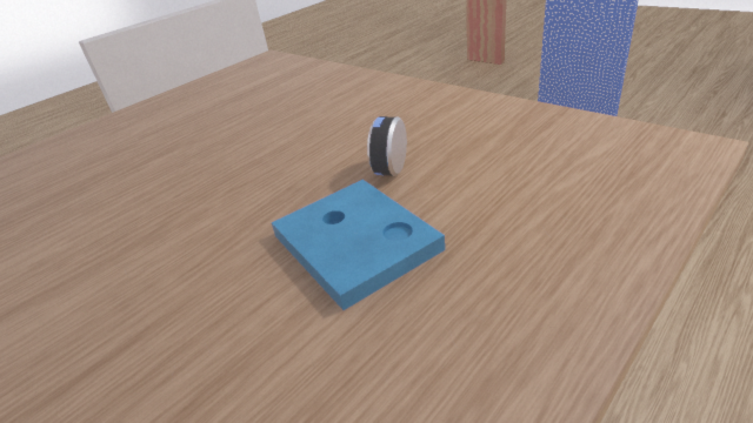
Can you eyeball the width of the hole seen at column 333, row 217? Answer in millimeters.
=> roughly 29 mm
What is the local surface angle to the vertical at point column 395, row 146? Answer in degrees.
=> roughly 1 degree
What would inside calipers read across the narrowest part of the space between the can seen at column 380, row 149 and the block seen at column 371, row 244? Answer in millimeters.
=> roughly 22 mm
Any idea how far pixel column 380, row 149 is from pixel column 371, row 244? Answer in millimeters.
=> roughly 163 mm
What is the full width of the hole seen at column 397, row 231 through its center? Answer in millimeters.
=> roughly 36 mm
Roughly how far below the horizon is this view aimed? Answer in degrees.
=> roughly 36 degrees
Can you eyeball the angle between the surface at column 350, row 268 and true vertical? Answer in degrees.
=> roughly 90 degrees
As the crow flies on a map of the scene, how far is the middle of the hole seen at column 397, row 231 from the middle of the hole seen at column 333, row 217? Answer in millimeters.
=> roughly 89 mm
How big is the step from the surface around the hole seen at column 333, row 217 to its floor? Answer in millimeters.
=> roughly 16 mm
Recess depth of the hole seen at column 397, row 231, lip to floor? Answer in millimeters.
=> roughly 7 mm
